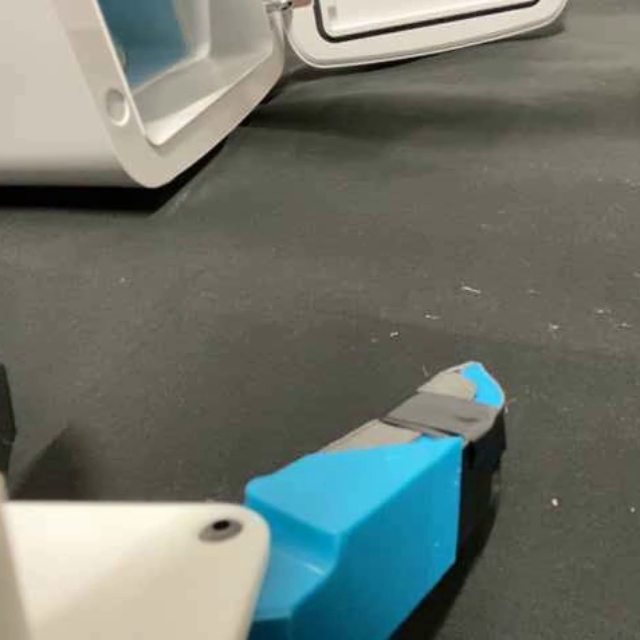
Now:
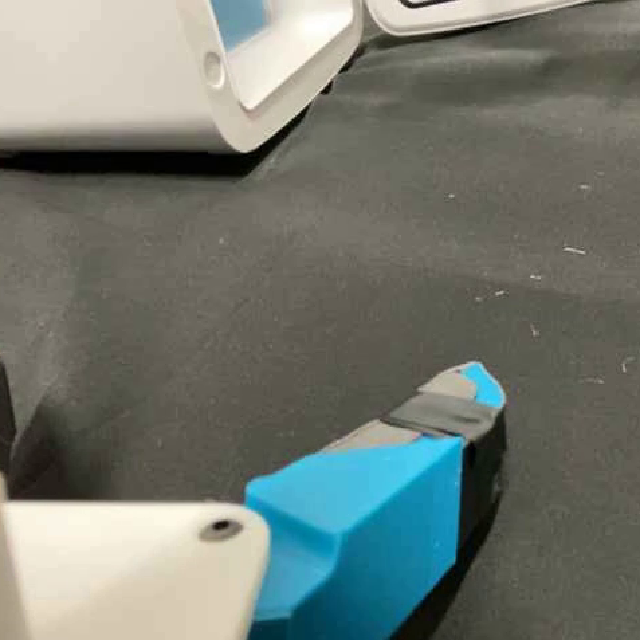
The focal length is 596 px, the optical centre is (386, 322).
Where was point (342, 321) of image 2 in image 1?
[239, 365]
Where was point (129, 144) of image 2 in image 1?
[31, 179]
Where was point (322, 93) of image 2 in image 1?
[240, 126]
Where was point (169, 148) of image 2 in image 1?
[74, 183]
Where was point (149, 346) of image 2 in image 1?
[33, 397]
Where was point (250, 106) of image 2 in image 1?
[158, 142]
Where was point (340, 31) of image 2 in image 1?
[259, 64]
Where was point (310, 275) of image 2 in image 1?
[211, 317]
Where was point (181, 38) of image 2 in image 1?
[79, 75]
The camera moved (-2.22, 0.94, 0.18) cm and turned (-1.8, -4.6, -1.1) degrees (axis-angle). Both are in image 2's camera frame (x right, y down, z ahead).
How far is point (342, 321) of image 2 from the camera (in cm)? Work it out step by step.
Same point in image 1: (239, 365)
Lens distortion: small
Without the rotation = (239, 365) rotated by (1.8, 4.6, 1.1) degrees = (288, 343)
Shift in x = 288 - 342 = -54 px
Pixels from centre = 288 - 386 = -98 px
Depth = (focal length * move right - pixels from centre * move ahead) / shift = (596 * (-2.22) - (-98) * 0.18) / (-54) = (-1323.12 - (-17.64)) / (-54) = -1305.48 / (-54) = 24.2 cm
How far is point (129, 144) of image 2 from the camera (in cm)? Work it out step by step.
Same point in image 1: (31, 179)
Lens distortion: too large to triangulate
Estimated depth ≈ 37.6 cm
